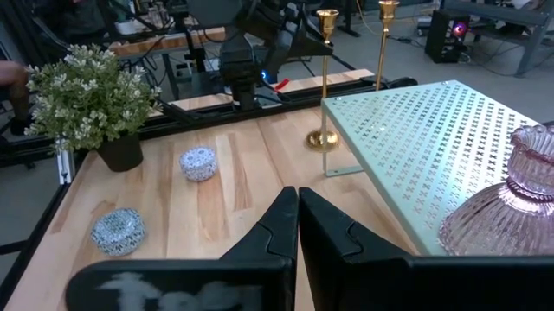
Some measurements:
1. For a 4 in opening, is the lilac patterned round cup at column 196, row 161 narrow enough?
Yes
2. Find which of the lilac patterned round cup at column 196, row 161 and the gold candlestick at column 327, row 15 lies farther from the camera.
The lilac patterned round cup
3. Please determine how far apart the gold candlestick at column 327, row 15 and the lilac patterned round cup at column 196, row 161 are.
12.2 in
